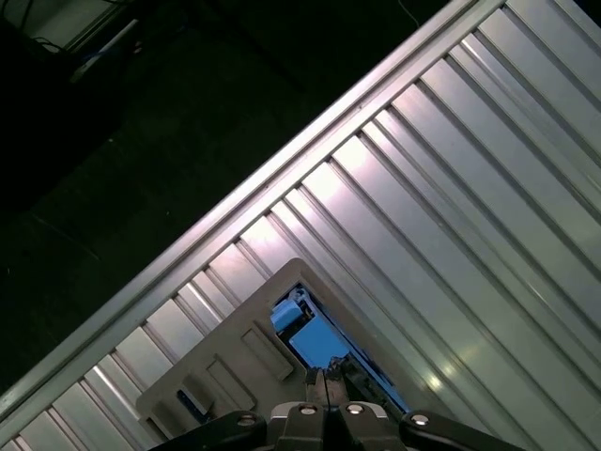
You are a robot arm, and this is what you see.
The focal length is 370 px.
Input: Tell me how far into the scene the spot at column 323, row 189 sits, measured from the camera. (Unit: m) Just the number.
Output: 0.362
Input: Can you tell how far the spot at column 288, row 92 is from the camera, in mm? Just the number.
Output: 1186
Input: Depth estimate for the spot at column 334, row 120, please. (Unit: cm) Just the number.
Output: 36.4
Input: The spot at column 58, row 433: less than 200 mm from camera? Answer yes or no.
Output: no
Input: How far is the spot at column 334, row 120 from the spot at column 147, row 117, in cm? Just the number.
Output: 100.7
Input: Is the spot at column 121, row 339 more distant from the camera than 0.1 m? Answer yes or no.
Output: yes
